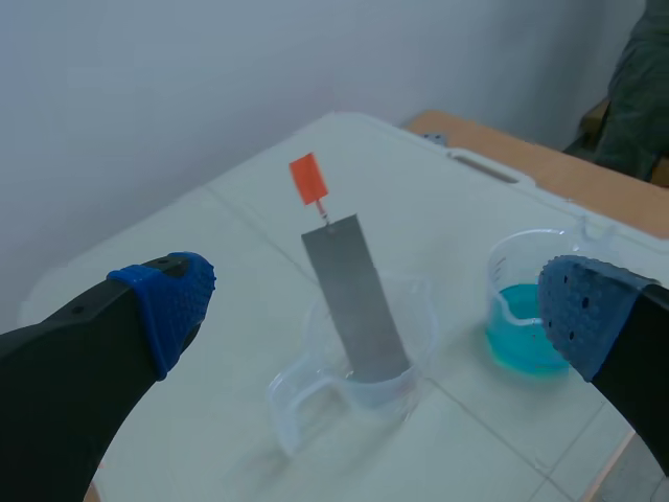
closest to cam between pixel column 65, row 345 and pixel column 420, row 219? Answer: pixel column 65, row 345
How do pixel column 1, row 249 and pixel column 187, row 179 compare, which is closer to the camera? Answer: pixel column 1, row 249
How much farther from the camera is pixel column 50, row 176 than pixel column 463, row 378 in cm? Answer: 23.6 cm
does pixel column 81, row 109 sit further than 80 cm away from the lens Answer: no
